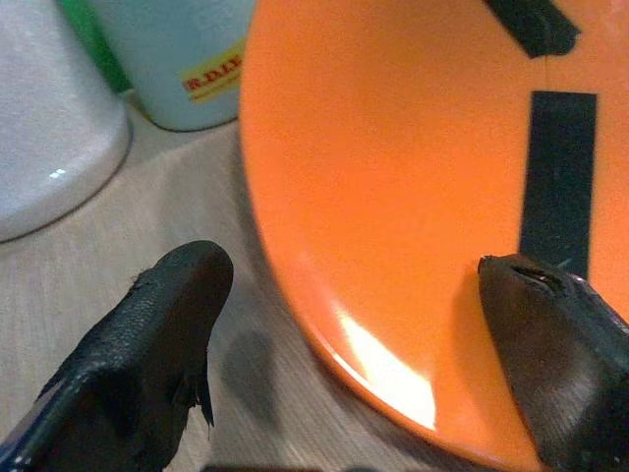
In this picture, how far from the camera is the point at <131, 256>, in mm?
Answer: Estimated at 162 mm.
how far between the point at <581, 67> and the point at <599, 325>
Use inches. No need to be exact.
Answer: That's roughly 4 in.
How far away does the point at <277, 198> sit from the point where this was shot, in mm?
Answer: Around 113 mm.
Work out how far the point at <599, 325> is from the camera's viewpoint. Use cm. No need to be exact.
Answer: About 6 cm.
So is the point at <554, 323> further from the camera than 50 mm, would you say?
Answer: yes
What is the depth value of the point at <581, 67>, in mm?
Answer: 135 mm.
